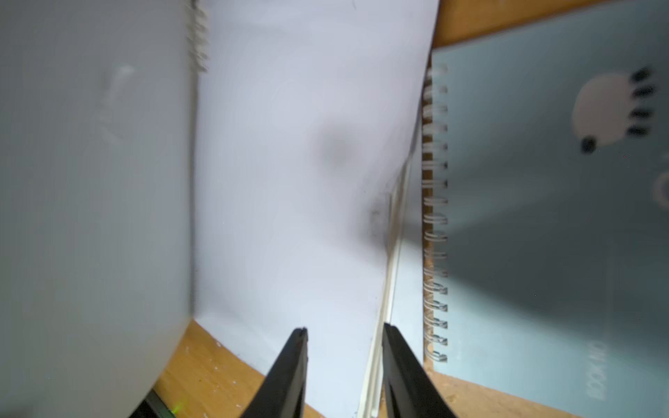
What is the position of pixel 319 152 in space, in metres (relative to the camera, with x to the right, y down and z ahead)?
(-0.010, -0.031, 0.140)

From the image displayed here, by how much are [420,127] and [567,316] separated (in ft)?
0.324

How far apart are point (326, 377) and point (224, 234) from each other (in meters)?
0.122

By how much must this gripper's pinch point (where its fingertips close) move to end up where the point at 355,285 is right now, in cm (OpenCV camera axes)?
(1.0, -0.7, 4.5)

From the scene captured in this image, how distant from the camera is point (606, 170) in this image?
8.7 centimetres

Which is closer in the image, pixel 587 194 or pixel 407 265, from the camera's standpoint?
pixel 587 194

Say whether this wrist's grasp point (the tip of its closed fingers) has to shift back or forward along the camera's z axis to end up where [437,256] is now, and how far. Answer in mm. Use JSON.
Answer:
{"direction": "forward", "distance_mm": 27}

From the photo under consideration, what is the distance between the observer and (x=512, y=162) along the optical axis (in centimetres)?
10.1

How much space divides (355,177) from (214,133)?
0.117m

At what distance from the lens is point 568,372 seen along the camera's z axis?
0.100 m

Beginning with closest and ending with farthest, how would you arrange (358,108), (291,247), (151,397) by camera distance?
(358,108)
(291,247)
(151,397)

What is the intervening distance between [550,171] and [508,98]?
0.033 metres

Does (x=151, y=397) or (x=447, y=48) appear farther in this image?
(x=151, y=397)

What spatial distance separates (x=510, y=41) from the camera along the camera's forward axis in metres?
0.097

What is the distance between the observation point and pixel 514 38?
9.7 cm

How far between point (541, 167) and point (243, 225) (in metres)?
0.173

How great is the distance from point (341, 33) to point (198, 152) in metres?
0.134

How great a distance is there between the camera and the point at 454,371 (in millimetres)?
125

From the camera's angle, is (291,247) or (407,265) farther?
(291,247)

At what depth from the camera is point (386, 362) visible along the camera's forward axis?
0.288 ft

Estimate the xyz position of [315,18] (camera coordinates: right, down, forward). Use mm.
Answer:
(-12, -99, 131)

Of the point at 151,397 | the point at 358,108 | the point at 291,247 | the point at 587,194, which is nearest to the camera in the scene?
the point at 587,194

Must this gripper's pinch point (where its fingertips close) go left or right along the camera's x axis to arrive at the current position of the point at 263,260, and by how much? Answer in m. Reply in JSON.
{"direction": "left", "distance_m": 0.053}

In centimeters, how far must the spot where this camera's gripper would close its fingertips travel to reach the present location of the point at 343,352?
6.7

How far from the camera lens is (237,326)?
0.645 feet

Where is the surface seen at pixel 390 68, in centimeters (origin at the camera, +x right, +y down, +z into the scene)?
(2.7, -6.4, 11.7)

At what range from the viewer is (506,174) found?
10.2 centimetres
